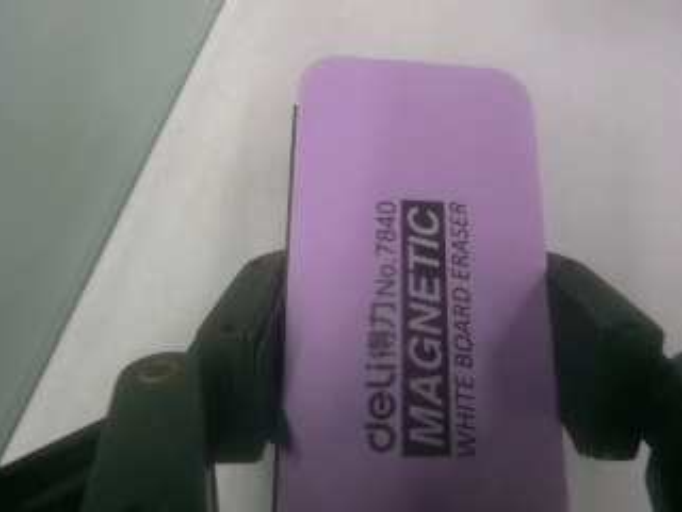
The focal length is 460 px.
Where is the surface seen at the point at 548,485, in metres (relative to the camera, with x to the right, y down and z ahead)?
(0.033, 0.037, 0.072)

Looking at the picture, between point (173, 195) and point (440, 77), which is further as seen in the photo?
point (173, 195)

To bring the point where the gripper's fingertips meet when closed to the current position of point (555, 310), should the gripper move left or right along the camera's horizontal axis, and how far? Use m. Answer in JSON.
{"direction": "right", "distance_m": 0.021}

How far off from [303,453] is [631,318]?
52mm

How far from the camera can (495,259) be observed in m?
0.080

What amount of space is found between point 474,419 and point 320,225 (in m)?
0.041

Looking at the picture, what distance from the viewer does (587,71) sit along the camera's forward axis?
0.455 ft

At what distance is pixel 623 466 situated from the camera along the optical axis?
0.349 feet

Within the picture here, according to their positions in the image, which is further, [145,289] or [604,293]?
[145,289]

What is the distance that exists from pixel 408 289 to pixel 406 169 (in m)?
0.022

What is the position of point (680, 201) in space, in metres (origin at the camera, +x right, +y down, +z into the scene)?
(0.097, -0.016, 0.126)

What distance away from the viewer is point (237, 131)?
135mm

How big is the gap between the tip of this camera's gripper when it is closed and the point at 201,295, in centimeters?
5.2

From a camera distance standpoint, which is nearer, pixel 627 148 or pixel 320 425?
pixel 320 425

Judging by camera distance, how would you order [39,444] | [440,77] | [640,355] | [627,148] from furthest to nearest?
1. [627,148]
2. [39,444]
3. [440,77]
4. [640,355]

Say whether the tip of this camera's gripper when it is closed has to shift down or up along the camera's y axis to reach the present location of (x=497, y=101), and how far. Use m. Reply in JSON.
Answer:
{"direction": "up", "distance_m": 0.037}

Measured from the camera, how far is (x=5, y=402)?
10.8cm

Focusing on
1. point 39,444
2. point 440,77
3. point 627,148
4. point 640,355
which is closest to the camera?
point 640,355

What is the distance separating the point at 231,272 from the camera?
122 millimetres

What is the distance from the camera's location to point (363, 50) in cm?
14.2

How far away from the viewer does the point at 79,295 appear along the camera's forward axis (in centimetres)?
12.0

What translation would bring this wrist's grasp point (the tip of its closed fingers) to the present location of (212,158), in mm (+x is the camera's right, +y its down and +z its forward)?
(-52, -35, 19)

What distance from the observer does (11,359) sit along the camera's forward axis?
10.8 cm

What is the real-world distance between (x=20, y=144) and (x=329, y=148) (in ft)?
0.235

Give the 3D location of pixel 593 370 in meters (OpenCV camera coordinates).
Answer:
(0.037, 0.017, 0.065)

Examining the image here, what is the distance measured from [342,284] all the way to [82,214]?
77mm

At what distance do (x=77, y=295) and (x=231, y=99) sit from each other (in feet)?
0.223
